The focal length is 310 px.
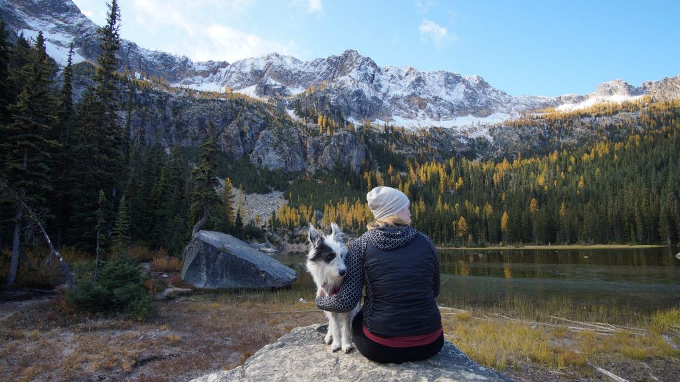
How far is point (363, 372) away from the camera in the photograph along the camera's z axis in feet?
10.2

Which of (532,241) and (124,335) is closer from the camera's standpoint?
(124,335)

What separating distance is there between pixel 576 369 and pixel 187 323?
11.7m

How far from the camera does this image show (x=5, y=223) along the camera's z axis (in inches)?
556

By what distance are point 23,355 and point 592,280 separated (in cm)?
3305

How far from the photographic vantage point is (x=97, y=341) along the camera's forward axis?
8180 mm

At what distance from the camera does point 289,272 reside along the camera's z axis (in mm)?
24812

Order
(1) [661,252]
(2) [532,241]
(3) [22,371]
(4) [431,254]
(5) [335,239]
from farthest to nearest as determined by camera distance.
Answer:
(2) [532,241], (1) [661,252], (3) [22,371], (5) [335,239], (4) [431,254]

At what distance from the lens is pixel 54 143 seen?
1419 cm

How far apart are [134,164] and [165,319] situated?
32.0 metres

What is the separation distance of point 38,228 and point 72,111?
776 inches

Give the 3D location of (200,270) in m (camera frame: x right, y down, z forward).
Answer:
(-9.49, 5.39, 21.33)

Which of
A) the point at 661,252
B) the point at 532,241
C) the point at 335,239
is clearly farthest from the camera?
the point at 532,241

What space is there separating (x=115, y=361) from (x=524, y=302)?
18.0 meters

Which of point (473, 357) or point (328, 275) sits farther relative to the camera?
point (473, 357)

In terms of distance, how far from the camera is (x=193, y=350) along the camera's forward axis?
845cm

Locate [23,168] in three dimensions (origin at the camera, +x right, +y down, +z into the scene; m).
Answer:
(-13.43, -0.96, 13.27)

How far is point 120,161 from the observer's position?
80.7 feet

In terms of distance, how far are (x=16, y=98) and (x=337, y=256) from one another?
74.1ft

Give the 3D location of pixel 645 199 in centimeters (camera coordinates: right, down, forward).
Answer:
(6945, 196, 7100)

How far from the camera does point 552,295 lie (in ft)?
63.7

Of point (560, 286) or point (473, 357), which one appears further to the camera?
point (560, 286)

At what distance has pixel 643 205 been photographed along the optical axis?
70062 millimetres
